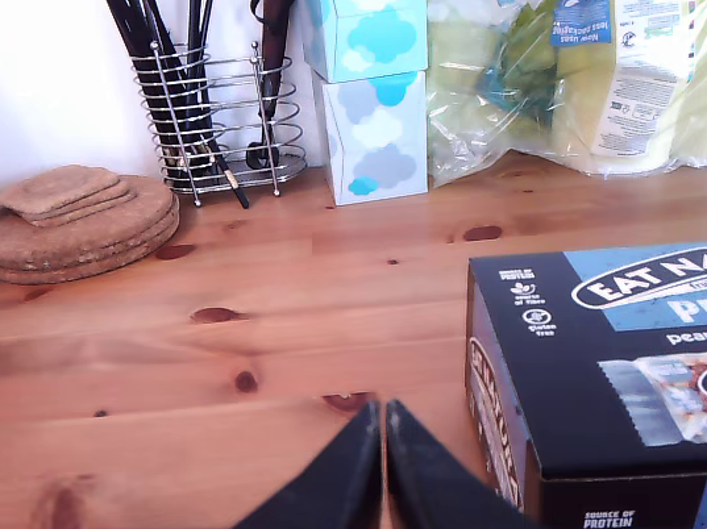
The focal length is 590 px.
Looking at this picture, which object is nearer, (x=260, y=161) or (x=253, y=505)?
(x=253, y=505)

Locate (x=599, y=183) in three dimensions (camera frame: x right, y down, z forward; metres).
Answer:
(0.272, -0.089, 0.660)

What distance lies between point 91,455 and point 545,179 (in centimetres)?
54.8

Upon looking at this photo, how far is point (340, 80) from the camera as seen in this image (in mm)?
557

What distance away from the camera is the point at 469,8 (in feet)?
2.029

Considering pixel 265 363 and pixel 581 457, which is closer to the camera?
pixel 581 457

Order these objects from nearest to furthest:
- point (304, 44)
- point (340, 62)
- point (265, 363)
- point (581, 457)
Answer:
point (581, 457)
point (265, 363)
point (340, 62)
point (304, 44)

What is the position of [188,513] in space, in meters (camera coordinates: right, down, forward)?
(-0.084, 0.127, 0.301)

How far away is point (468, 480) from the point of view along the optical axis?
9.2 cm

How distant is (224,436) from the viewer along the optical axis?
352 mm

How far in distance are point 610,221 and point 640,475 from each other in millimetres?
436

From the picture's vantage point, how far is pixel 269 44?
63.8 centimetres

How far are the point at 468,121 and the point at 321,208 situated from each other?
0.606ft

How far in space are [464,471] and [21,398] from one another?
0.405 metres

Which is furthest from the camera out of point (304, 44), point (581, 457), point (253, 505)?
point (304, 44)

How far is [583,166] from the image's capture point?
0.618 metres

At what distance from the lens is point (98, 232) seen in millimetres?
560

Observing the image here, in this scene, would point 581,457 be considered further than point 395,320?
No

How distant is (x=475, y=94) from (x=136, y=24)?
336mm

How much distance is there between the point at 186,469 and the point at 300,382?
0.300 ft

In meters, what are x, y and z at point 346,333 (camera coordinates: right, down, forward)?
(-0.005, 0.051, 0.441)

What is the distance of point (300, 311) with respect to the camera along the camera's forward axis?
0.479m

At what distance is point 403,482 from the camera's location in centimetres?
9.7
